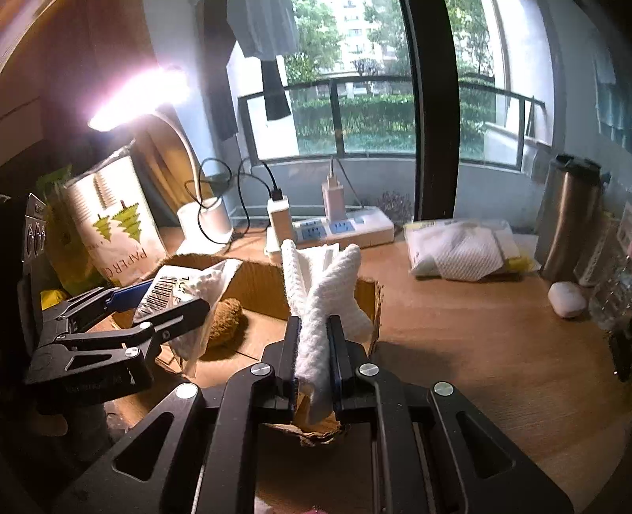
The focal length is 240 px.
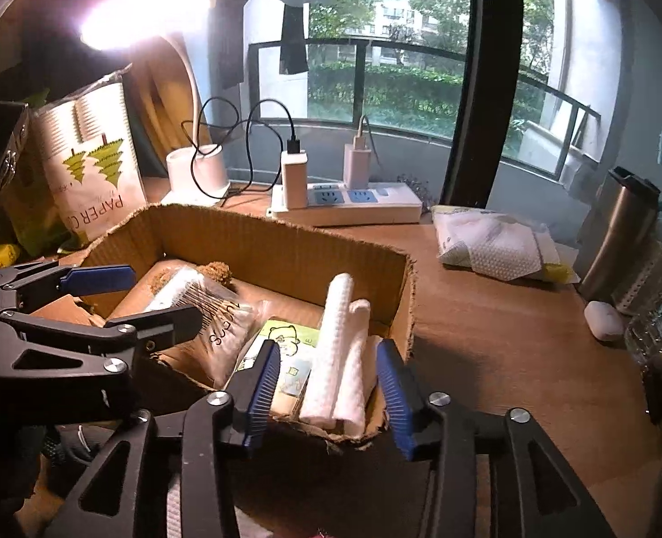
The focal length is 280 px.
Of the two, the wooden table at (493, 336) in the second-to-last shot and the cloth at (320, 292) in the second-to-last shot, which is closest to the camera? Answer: the cloth
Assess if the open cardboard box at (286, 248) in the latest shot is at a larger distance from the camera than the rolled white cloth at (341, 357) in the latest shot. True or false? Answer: true
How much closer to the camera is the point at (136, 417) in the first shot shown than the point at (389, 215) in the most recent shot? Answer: 0.18 meters
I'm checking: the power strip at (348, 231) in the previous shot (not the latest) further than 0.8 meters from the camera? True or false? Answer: false
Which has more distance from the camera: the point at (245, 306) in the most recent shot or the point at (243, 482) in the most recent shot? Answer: the point at (245, 306) in the most recent shot
